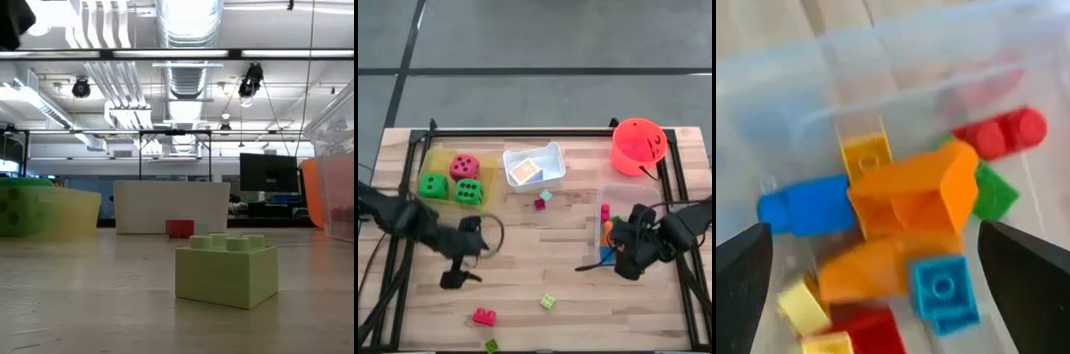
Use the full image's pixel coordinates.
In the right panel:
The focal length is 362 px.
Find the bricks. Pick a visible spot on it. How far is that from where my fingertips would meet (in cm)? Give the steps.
Where the fingertips would meet: at (885, 242), depth ≈ 10.9 cm
Bricks: at (913, 199), depth ≈ 19.8 cm
Ahead = object depth − fingertip depth = 19.8 − 10.9 = 8.9 cm
Right of the fingertips ≈ 2.4 cm
Down from the fingertips ≈ -0.8 cm
Total distance = √(ahead² + right² + down²) = √(8.9² + 2.4² + (-0.8)²) = 9.3 cm
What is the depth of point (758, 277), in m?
0.093
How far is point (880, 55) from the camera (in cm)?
26.7
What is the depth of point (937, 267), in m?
0.216
